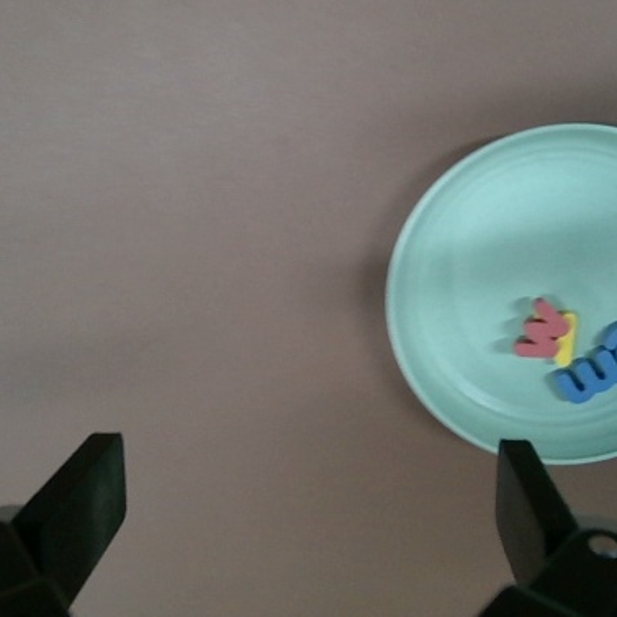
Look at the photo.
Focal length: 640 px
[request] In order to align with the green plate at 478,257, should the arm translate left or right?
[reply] right
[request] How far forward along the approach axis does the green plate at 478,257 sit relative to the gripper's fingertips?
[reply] ~21.7 cm
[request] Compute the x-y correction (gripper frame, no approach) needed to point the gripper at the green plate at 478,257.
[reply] right by 8.5 cm and up by 2.7 cm
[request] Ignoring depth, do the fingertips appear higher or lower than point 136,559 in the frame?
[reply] higher
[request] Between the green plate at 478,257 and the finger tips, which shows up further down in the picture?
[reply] the finger tips
